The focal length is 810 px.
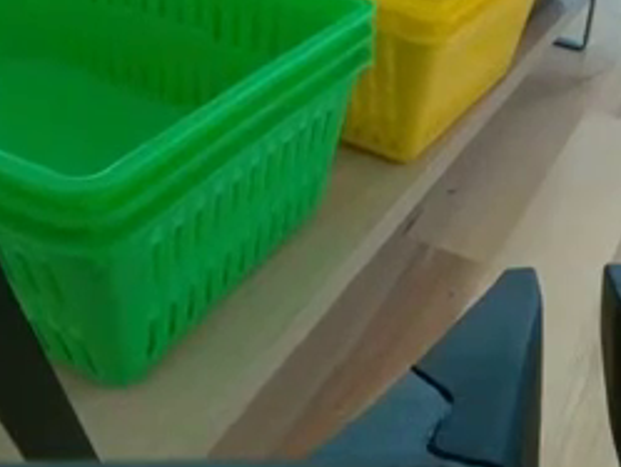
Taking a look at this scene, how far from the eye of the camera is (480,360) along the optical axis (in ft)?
0.249

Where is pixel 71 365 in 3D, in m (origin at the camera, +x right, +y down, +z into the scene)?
(-0.057, 0.032, 0.223)

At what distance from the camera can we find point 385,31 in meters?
0.260

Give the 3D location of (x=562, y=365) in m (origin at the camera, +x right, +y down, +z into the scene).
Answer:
(0.089, 0.047, 0.279)

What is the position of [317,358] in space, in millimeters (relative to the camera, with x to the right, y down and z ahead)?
(4, 42, 286)

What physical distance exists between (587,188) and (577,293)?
7.4 centimetres

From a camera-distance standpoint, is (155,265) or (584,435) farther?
(584,435)

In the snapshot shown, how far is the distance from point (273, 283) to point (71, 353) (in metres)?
0.059

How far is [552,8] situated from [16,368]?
0.356m

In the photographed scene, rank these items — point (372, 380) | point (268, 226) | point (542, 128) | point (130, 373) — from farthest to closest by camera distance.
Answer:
point (542, 128), point (372, 380), point (268, 226), point (130, 373)

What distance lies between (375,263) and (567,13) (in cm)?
21.0

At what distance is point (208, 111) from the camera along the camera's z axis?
0.603ft

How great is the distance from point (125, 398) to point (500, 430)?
16.9 centimetres

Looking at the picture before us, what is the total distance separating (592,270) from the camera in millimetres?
317

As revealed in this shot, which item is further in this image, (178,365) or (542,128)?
(542,128)

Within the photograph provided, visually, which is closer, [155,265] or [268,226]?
[155,265]

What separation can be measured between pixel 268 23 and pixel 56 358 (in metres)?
0.111

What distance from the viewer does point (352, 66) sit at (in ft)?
0.746

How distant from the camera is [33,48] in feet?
1.028

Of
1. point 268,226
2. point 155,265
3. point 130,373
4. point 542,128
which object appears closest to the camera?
point 155,265

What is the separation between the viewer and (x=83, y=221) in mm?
168

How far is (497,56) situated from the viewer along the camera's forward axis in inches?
12.68

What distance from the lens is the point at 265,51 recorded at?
0.260 meters
